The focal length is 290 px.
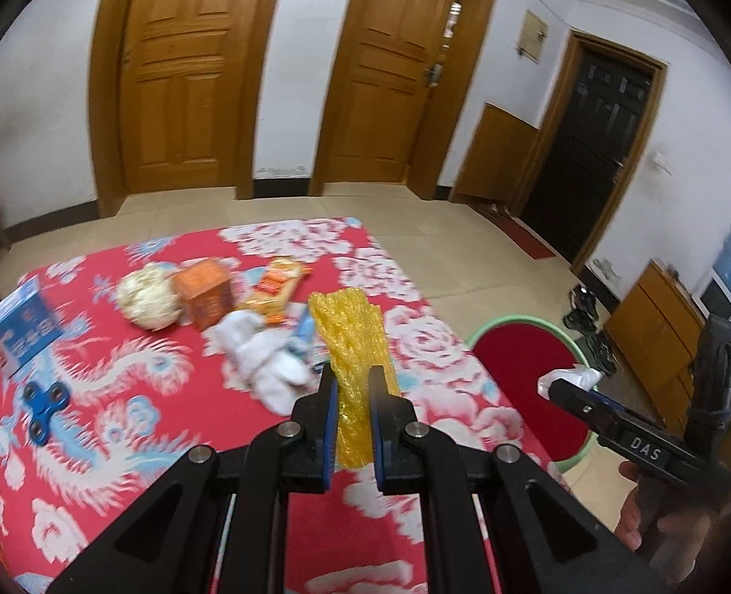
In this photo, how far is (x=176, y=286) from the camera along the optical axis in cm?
22.8

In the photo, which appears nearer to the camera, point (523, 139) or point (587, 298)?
point (587, 298)

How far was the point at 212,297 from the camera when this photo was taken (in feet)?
0.790

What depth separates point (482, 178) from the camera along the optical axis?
2.165 meters

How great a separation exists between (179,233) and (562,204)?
9.251ft

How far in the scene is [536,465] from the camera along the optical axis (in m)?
0.059

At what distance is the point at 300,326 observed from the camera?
0.272 meters

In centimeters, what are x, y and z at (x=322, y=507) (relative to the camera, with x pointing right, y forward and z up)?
(-2.9, 16.6, -14.7)

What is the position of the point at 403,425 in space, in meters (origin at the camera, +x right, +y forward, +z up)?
(0.012, 0.083, -0.039)

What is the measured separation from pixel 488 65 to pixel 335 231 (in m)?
2.054

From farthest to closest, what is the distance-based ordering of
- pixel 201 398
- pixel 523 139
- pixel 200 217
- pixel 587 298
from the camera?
1. pixel 523 139
2. pixel 587 298
3. pixel 200 217
4. pixel 201 398

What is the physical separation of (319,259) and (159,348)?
221 mm

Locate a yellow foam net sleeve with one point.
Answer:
(352, 345)

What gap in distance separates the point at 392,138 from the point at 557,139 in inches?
60.55

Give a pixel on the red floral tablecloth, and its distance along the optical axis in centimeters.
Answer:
(122,412), 16.7 centimeters

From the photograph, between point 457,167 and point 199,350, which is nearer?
point 199,350

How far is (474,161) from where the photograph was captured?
2.025m

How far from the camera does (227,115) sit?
1319 mm

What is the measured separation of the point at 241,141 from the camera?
132.2 centimetres
